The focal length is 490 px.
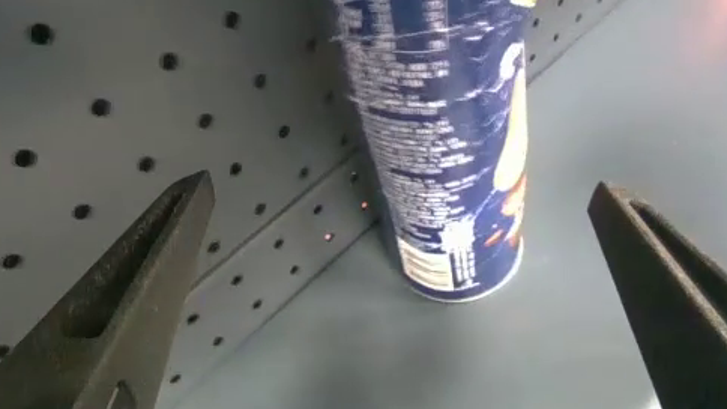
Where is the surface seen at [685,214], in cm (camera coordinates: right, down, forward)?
(17.3, 0.5, 26.3)

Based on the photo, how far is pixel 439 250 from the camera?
8.23 inches

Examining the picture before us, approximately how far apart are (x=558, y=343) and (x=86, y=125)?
0.674 feet

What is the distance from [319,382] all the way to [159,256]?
0.495 feet

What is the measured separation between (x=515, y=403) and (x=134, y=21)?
0.20 m

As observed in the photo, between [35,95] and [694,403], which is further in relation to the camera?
[35,95]

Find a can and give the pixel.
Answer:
(445,112)

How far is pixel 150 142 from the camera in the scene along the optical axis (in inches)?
6.41

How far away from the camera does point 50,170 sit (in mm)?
144

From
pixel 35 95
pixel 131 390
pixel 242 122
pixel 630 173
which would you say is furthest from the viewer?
pixel 630 173

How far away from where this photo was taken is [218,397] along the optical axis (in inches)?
9.01

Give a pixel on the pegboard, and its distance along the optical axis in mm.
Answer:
(17, 112), 131 mm

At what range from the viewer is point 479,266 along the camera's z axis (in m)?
0.22

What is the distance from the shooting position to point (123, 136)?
0.15 m

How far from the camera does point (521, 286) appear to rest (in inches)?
9.59

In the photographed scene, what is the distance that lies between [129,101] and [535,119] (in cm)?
25.2

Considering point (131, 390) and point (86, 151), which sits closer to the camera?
point (131, 390)

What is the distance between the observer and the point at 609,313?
22.9 cm

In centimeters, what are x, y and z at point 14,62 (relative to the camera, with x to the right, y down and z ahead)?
(-8.9, -3.6, 12.5)
